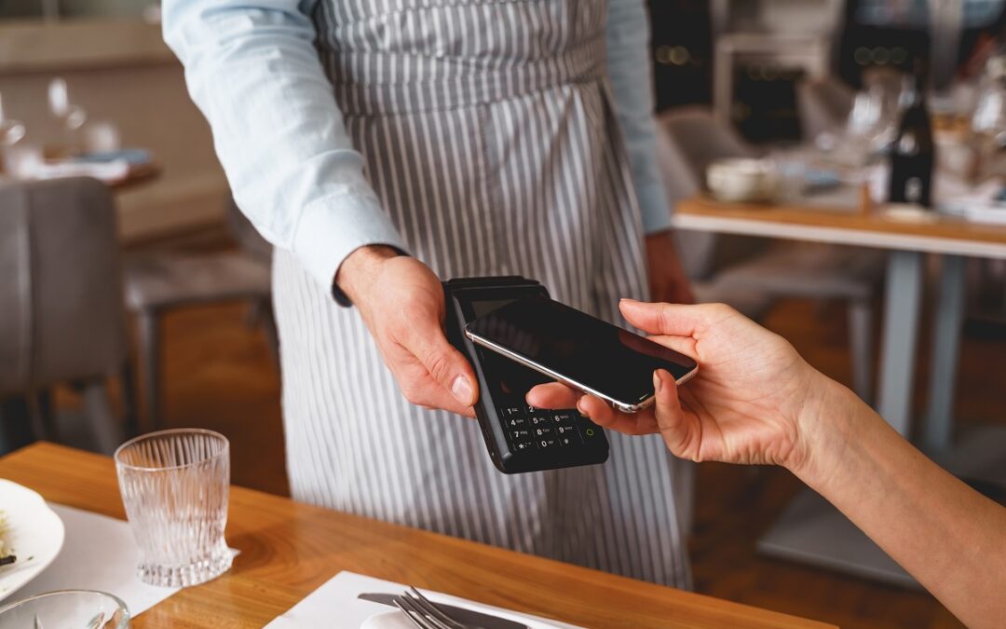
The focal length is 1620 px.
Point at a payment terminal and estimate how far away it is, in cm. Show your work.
Pixel: (512, 385)
Edges: (460, 280), (556, 467)
Size in pixels = sqrt((556 - 460)^2 + (467 - 280)^2) = 210 px
Physical size: about 13.2 cm
Depth = focal length * physical size / size in pixels = 1620 * 13.2 / 210 = 101.8 cm
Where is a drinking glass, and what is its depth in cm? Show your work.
Pixel: (177, 503)
Edges: (171, 430), (185, 586)
Size in pixels = sqrt((185 - 171)^2 + (586 - 430)^2) = 157 px
Physical size: about 10.2 cm
Depth = focal length * physical size / size in pixels = 1620 * 10.2 / 157 = 105.2 cm
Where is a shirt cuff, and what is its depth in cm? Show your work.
Pixel: (340, 236)
Edges: (301, 263), (382, 208)
Size in pixels = sqrt((382 - 301)^2 + (263 - 208)^2) = 98 px
Physical size: about 6.9 cm
Depth = focal length * physical size / size in pixels = 1620 * 6.9 / 98 = 114.1 cm
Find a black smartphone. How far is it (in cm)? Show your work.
Pixel: (579, 350)
Edges: (470, 322), (682, 382)
Size in pixels = sqrt((682 - 470)^2 + (382 - 322)^2) = 220 px
Physical size: about 13.7 cm
Depth = focal length * physical size / size in pixels = 1620 * 13.7 / 220 = 100.9 cm
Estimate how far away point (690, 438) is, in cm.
105.0
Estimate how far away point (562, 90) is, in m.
1.336
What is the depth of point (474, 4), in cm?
125.6
